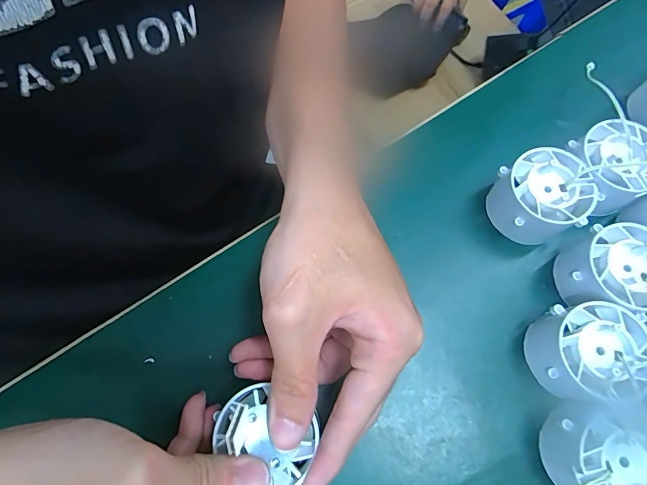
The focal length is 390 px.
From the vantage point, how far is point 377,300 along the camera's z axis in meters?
0.167

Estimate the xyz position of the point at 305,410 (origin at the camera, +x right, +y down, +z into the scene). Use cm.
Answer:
(-0.8, 7.3, 17.1)

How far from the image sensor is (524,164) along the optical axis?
0.235 meters

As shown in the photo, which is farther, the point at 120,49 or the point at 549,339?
the point at 549,339

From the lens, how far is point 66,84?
0.152 metres

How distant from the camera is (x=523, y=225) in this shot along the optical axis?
23.1cm

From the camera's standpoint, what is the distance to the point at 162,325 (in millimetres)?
235

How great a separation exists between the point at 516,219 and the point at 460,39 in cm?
64.1

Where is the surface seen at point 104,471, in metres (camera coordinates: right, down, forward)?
(-0.072, 0.076, 0.129)

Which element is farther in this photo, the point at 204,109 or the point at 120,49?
the point at 204,109

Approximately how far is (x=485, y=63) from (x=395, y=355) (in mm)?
692

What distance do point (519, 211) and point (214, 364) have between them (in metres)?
0.199

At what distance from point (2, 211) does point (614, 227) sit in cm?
31.2

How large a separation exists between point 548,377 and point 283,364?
147mm

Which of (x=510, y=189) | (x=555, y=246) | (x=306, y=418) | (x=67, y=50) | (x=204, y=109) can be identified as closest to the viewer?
(x=67, y=50)

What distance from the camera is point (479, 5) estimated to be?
759 mm

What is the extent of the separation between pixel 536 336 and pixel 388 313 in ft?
0.354

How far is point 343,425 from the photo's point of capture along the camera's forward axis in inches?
6.83

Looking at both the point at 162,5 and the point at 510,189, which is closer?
the point at 162,5

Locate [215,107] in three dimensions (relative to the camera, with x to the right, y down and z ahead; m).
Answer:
(-0.058, -0.073, 0.212)

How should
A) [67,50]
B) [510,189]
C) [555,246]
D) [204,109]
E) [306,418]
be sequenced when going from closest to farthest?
[67,50]
[306,418]
[204,109]
[510,189]
[555,246]

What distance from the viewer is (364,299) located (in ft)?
0.547

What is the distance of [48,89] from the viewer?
148mm
